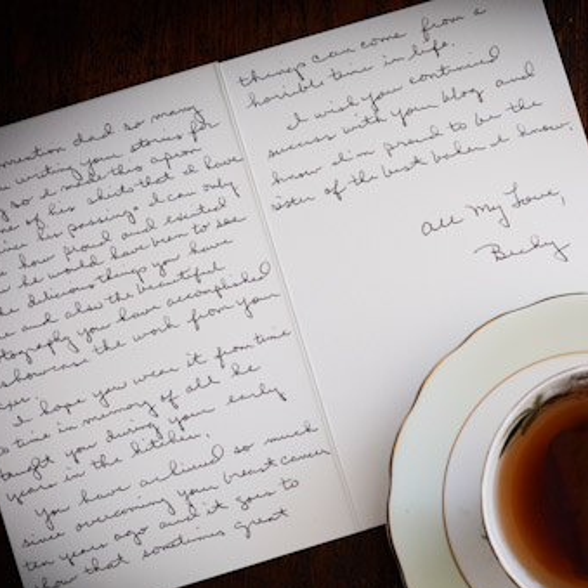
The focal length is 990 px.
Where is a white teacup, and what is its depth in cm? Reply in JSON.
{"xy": [516, 536], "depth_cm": 32.3}
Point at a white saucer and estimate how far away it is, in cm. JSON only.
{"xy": [476, 533], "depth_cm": 34.9}
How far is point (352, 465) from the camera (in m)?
0.389
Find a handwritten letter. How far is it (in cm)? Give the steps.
Position in the image: (127, 349)
Endpoints: (59, 115), (195, 578)
Apparent size = sqrt((195 - 59)^2 + (578 - 115)^2) = 483 px
Actual size ≈ 19.5 cm
Distance from the camera = focal length * actual size / apparent size = 990 * 19.5 / 483 = 40.0 cm
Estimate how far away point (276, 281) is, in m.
0.396
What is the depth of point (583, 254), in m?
0.391
